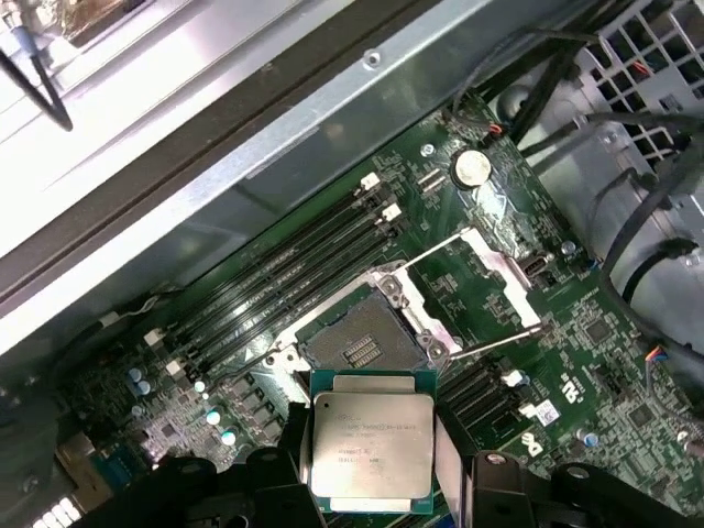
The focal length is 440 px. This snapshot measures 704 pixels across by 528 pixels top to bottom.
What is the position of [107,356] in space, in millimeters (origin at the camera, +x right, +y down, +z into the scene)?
(-145, 51, 259)

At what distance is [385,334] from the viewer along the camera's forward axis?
0.838ft

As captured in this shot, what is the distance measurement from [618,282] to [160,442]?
0.300 meters

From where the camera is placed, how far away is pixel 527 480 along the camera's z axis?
0.348 ft

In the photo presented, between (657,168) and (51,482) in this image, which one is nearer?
(51,482)

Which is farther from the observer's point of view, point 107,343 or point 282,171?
point 107,343

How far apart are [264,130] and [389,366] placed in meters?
0.181

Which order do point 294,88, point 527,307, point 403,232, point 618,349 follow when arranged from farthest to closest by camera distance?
point 618,349, point 403,232, point 527,307, point 294,88

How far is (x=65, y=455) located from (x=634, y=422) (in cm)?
32.9

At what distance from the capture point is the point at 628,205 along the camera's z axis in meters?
0.271

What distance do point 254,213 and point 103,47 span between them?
0.179 m

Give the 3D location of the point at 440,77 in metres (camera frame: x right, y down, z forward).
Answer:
(0.041, -0.088, 0.196)

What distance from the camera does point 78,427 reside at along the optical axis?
0.800 ft

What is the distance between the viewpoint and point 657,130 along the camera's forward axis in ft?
0.789

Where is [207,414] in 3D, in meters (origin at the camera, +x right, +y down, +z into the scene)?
(-0.083, 0.083, 0.253)

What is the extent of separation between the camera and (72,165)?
282mm

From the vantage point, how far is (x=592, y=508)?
0.317ft

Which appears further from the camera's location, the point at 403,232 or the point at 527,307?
the point at 403,232

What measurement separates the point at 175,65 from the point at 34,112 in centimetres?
9.8

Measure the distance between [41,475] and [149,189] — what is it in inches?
6.99

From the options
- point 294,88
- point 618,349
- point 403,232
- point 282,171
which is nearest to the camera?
point 294,88

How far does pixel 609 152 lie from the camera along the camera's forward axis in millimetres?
269

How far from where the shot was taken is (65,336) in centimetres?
18.8
